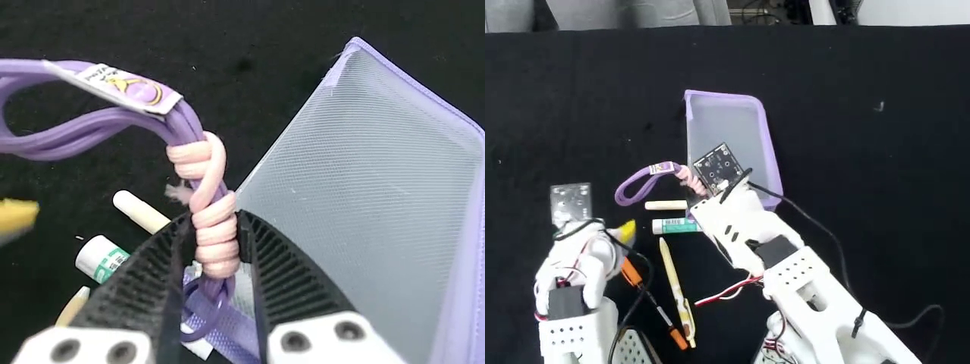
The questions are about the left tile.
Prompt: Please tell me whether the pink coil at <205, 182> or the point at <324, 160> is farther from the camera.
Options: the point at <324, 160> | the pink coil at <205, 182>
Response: the point at <324, 160>

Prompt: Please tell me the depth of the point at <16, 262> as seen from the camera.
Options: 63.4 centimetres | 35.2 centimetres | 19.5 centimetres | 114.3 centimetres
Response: 19.5 centimetres

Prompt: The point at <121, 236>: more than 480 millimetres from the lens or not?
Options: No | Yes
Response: No

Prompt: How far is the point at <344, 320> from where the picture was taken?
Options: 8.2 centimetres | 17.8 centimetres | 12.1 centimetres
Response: 8.2 centimetres

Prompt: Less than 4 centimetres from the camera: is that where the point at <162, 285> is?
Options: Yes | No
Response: No

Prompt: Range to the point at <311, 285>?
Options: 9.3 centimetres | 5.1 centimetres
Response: 9.3 centimetres

